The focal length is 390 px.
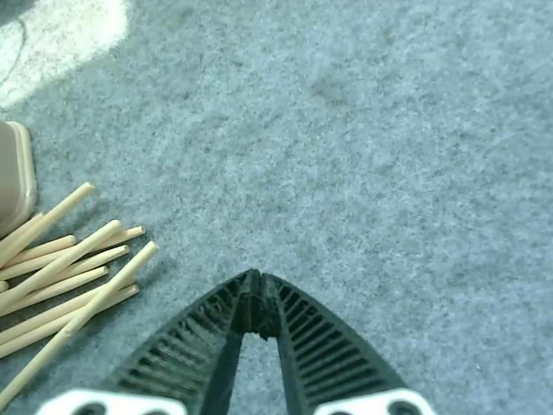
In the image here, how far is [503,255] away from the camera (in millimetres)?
147

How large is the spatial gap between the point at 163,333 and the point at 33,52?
0.25 metres

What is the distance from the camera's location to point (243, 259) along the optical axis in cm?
17.1

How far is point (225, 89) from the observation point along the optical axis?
0.21 m

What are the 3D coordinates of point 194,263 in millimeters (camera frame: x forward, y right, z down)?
(176, -41, 25)

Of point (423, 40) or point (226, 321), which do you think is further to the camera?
point (423, 40)

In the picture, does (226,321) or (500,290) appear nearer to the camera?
(226,321)

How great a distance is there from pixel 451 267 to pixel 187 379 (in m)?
0.11

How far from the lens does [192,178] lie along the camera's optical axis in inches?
7.55

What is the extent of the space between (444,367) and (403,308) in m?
0.02

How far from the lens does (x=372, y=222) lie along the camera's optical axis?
0.16m

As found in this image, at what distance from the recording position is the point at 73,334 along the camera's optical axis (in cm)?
17.1

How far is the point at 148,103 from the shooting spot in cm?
21.6

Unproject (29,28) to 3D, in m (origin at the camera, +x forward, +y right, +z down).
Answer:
(0.266, -0.176, -0.123)

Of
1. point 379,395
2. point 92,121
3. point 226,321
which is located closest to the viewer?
point 379,395

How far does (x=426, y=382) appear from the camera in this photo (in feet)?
0.46

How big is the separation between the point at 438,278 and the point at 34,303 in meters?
0.18

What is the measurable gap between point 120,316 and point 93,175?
0.257ft

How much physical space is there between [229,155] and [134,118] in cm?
6.4

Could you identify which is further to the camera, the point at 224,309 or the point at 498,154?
the point at 498,154

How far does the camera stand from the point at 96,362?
171 millimetres

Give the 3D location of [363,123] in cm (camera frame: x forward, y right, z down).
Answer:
(18.0, 3.6, -3.9)

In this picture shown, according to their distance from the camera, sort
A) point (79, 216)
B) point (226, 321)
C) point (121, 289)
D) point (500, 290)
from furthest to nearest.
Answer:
point (79, 216) → point (121, 289) → point (500, 290) → point (226, 321)
